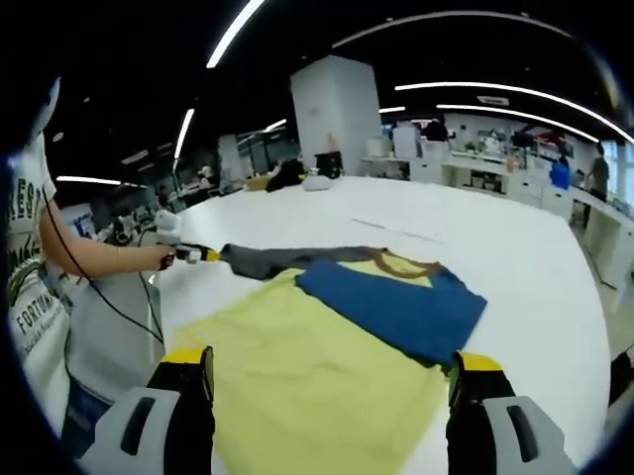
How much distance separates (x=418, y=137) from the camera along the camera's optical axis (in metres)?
2.101

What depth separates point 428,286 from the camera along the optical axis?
1.047 ft

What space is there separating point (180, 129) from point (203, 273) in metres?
5.304

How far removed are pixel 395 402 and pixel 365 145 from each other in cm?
349.7

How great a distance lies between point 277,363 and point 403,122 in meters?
2.766

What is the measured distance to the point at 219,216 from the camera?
3.186ft

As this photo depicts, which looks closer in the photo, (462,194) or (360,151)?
(462,194)

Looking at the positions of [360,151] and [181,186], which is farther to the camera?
[181,186]

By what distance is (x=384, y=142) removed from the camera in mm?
2441

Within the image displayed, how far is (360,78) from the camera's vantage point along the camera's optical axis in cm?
262.5

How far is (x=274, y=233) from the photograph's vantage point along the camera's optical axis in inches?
24.91

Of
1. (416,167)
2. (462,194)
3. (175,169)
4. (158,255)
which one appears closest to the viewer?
(158,255)

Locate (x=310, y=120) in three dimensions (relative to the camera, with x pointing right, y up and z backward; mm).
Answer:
(-287, 2292, -3037)

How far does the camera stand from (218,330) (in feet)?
0.972

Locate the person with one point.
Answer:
(45,297)

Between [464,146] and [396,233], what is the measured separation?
529.5cm

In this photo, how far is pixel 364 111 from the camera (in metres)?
2.878

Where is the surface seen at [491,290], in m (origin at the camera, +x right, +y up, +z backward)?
(0.286, -0.062, -0.282)
